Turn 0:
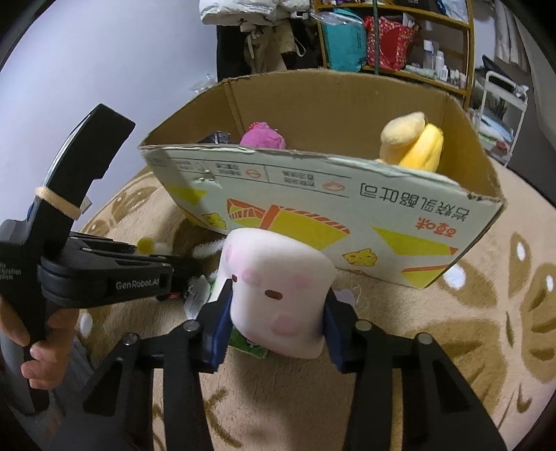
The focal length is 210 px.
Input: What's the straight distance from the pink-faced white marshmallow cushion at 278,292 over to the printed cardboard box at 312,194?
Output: 5.2 centimeters
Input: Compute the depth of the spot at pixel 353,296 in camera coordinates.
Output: 15.5 centimeters
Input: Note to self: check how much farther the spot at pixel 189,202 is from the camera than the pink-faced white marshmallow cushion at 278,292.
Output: 9.2 centimeters
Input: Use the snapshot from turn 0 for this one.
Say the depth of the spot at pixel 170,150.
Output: 12.0 centimeters
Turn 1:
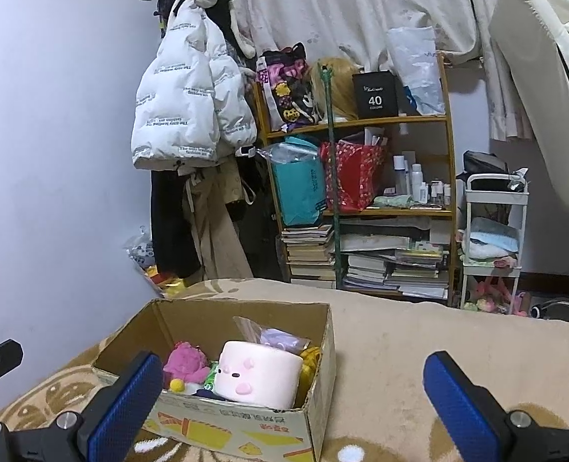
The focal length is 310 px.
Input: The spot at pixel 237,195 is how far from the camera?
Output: 126.7 centimeters
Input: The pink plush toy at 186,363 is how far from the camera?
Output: 35.4 centimeters
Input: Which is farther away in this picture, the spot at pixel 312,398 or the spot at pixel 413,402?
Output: the spot at pixel 413,402
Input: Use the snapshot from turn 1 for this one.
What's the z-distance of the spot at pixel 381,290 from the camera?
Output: 114.5 centimeters
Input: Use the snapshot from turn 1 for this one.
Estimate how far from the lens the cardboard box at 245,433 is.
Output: 23.1 centimeters
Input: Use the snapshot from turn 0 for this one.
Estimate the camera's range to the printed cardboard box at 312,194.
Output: 10.8 centimeters
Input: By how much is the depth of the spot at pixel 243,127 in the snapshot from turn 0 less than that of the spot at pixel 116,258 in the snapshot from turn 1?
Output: 97.1 centimeters
